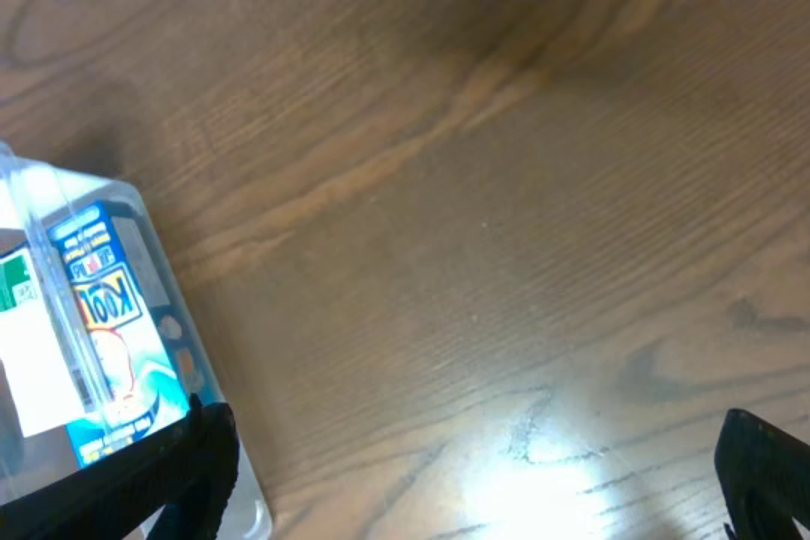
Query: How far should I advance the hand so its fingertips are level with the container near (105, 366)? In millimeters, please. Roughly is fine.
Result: It's 207 mm.
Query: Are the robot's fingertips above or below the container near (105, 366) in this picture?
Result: The robot's fingertips appear below the container near (105, 366) in the picture.
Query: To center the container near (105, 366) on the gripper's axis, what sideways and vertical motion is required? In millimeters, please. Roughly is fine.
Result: It's 263 mm left and 134 mm down.
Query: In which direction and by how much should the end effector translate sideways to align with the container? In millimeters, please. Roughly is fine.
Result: Roughly 263 mm left for the container.
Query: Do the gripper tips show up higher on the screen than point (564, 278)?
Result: No.
